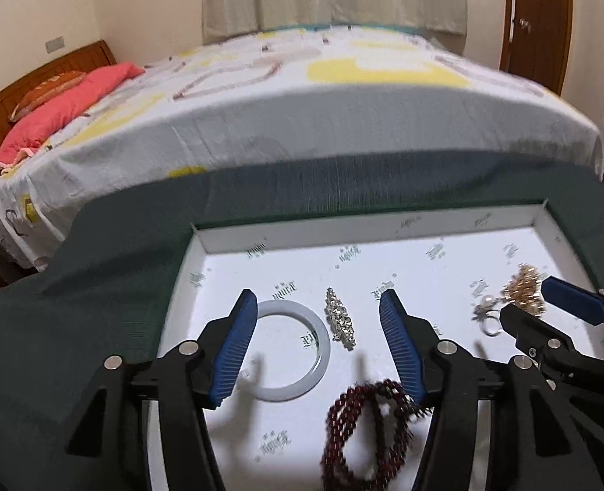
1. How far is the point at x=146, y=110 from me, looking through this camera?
40.7 cm
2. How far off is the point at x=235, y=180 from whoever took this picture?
32.5 cm
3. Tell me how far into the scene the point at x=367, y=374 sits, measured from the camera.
14.9 cm
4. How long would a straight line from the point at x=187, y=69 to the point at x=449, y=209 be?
88.6 cm
